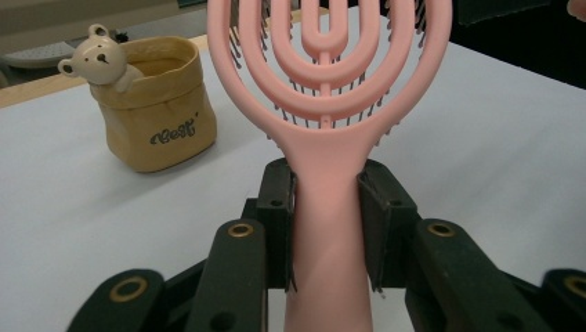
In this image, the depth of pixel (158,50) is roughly 23.7 centimetres.
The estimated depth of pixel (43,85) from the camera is 37.2 centimetres.
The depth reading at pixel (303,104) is 8.1 centimetres.
